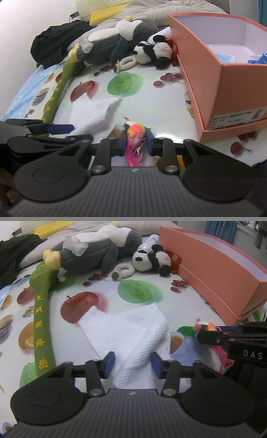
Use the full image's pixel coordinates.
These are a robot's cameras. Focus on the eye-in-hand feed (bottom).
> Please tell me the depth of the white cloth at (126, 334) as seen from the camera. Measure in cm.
It's about 17.1 cm away.
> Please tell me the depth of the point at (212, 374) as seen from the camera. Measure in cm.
It's about 7.2 cm away.
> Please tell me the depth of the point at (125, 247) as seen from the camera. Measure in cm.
It's about 31.9 cm away.
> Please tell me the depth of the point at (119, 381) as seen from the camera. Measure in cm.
It's about 13.3 cm away.
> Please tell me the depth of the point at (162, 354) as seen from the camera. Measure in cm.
It's about 15.9 cm away.
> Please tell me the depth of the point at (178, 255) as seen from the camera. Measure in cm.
It's about 28.7 cm away.
